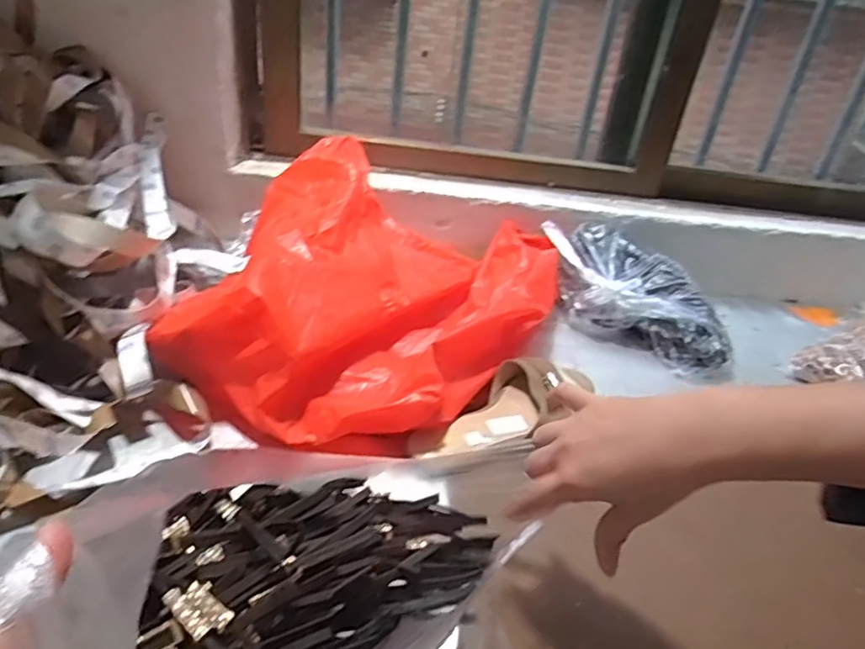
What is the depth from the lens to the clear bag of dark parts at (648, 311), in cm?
82.1
